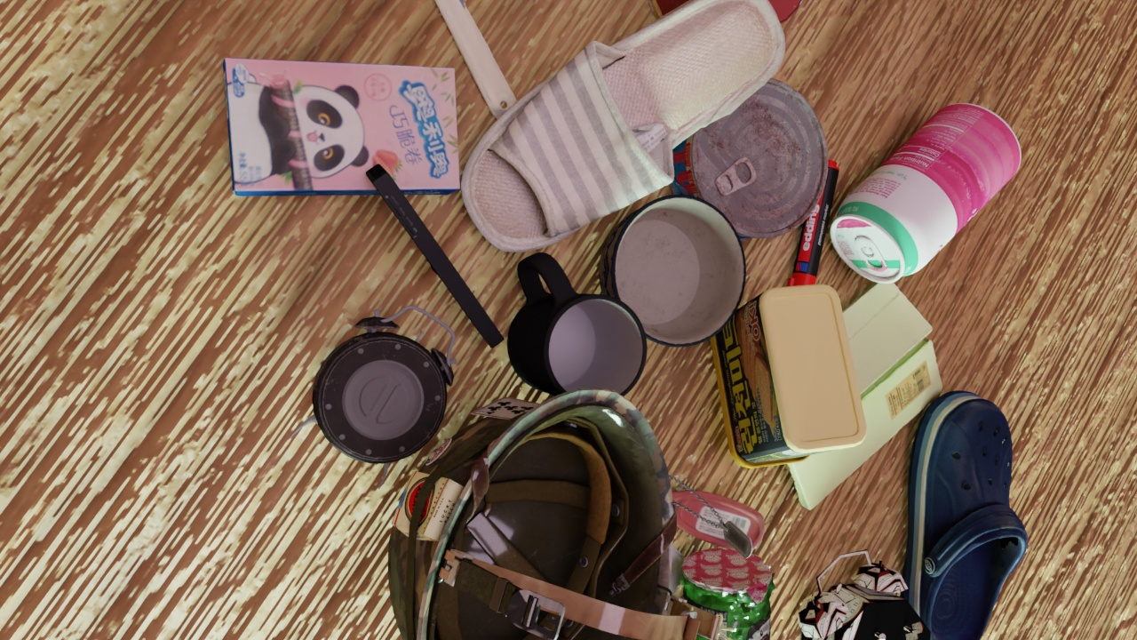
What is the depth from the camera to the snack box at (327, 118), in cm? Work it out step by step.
Edges: (227, 127), (457, 125)
Actual span across the view ~ 16.0 cm
Apparent span = sqrt((457 - 227)**2 + (127 - 125)**2) = 230 px
Focal length ~ 820 px
Depth = focal length * actual span / apparent span = 820 * 16.0 / 230 = 57.0 cm
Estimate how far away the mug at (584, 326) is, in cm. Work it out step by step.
Edges: (550, 255), (550, 394)
Actual span across the view ~ 10.3 cm
Apparent span = 394 - 255 = 139 px
Depth = focal length * actual span / apparent span = 820 * 10.3 / 139 = 60.8 cm
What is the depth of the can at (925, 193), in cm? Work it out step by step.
Edges: (847, 266), (1004, 120)
Actual span across the view ~ 18.9 cm
Apparent span = sqrt((1004 - 847)**2 + (266 - 120)**2) = 214 px
Depth = focal length * actual span / apparent span = 820 * 18.9 / 214 = 72.4 cm
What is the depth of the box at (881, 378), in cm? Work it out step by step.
Edges: (788, 466), (930, 334)
Actual span across the view ~ 17.3 cm
Apparent span = sqrt((930 - 788)**2 + (466 - 334)**2) = 194 px
Depth = focal length * actual span / apparent span = 820 * 17.3 / 194 = 73.1 cm
